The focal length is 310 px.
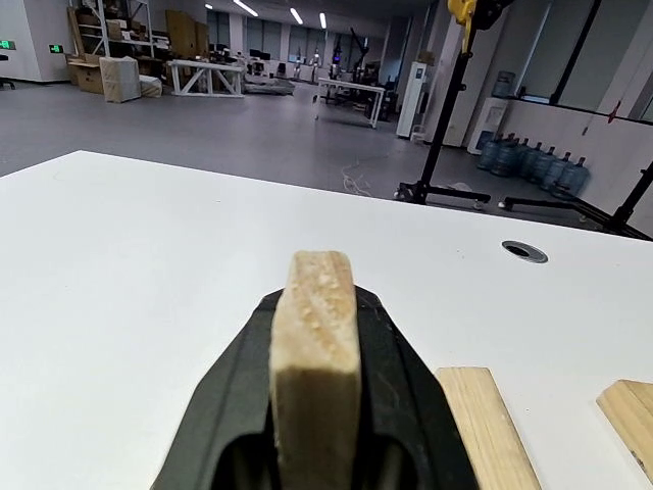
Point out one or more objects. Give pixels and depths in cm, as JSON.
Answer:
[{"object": "short wooden bar", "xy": [315, 348], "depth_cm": 5.7}]

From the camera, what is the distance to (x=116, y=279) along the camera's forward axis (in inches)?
10.22

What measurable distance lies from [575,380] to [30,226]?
0.508 metres

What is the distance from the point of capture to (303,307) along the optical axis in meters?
0.065

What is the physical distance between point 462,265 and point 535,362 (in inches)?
5.57

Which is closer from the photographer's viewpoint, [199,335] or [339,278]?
[339,278]

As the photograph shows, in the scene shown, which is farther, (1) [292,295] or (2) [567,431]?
(2) [567,431]

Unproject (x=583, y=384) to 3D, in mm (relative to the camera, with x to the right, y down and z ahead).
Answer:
(197, 90, 237)

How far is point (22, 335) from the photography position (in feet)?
0.659

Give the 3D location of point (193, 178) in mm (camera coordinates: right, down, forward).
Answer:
(-202, -135, 470)

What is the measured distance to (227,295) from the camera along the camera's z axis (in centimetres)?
26.2

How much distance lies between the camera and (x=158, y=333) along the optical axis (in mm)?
219

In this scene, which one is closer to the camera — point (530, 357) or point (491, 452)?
point (491, 452)

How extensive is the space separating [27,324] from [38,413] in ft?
0.261

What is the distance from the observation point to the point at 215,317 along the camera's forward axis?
0.238 meters

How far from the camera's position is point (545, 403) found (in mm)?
216

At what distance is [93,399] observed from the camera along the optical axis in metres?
0.173

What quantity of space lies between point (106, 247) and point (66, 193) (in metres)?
0.148
